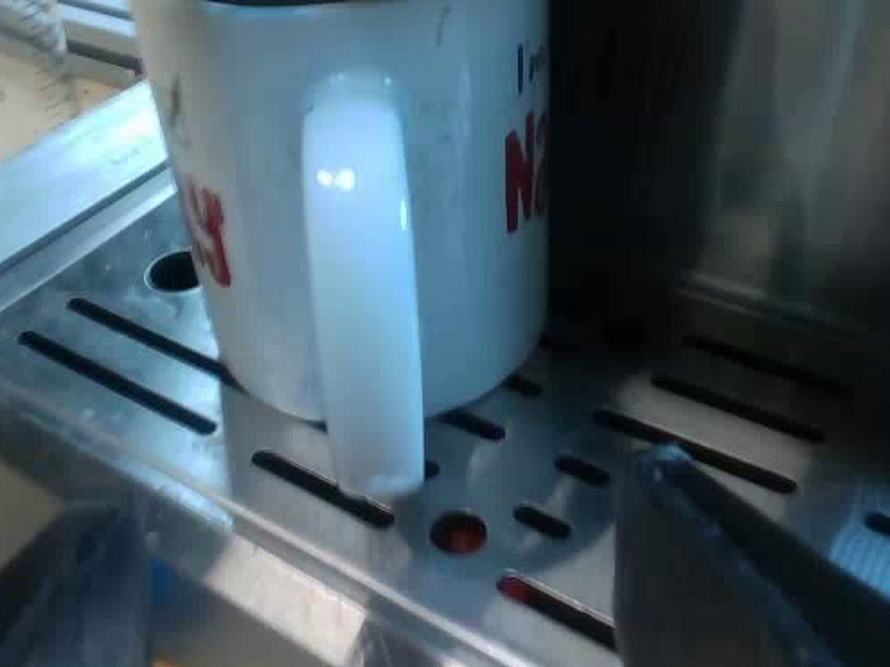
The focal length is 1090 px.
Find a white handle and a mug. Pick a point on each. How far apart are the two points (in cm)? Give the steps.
White handle: at (356, 202), depth: about 16.3 cm
Mug: at (340, 18), depth: about 17.6 cm
Difference in the image plane: about 3.1 cm
Depth difference = 17.6 - 16.3 = 1.3 cm
Distance = sqrt(difference in the image plane^2 + depth difference^2) = sqrt(3.1^2 + 1.3^2) = 3.4 cm
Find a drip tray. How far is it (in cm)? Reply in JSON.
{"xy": [72, 382], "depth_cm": 26.0}
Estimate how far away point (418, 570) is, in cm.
20.6
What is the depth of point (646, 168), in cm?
25.1
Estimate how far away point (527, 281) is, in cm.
23.5
